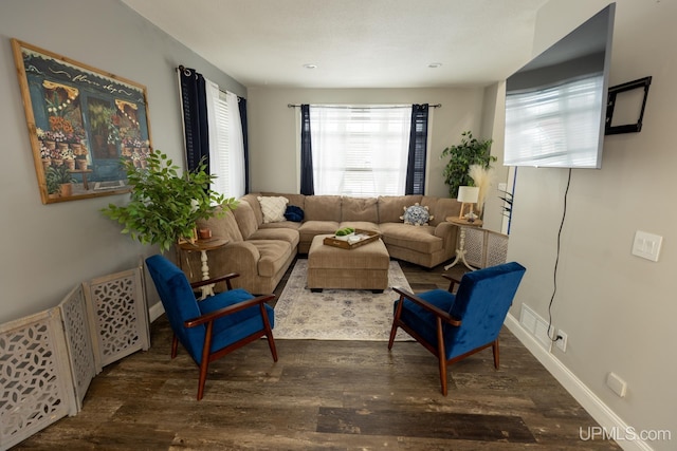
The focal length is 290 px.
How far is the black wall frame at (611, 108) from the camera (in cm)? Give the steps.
Opposite edges: (628, 81), (628, 133)
Real size ≈ 27.0 cm
Size in the image = 133 - 81 = 52 px
Distance from the camera = focal length * real size / size in the image = 290 * 27.0 / 52 = 150.6 cm
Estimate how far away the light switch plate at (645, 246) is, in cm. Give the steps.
Opposite edges: (632, 242), (660, 249)
Real size ≈ 13.9 cm
Size in the image = sqrt((660 - 632)^2 + (249 - 242)^2) = 29 px
Distance from the camera = focal length * real size / size in the image = 290 * 13.9 / 29 = 139.0 cm
